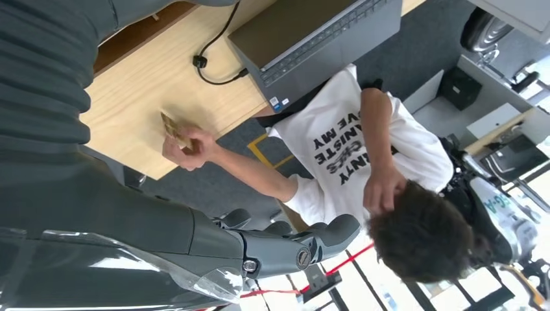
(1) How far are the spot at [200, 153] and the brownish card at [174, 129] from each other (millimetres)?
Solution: 70 millimetres
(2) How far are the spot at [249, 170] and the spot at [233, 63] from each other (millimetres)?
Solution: 271 millimetres
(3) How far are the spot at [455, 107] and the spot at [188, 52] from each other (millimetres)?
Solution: 2995 millimetres
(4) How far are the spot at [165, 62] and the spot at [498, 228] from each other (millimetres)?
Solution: 1762 millimetres
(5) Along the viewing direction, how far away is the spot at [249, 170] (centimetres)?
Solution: 69.3 centimetres
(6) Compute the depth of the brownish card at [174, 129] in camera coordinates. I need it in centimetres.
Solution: 53.8 centimetres
